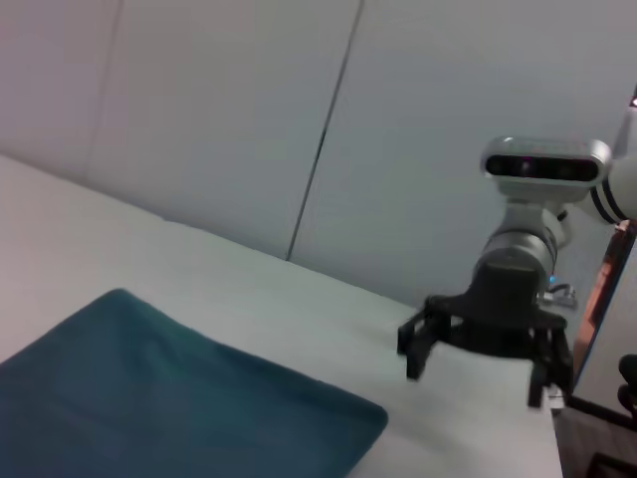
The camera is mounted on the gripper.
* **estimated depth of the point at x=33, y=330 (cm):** 49
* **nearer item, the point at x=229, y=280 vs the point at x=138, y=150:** point at x=229, y=280
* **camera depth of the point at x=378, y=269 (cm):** 92
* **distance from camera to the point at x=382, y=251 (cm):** 92
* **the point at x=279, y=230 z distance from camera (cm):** 96
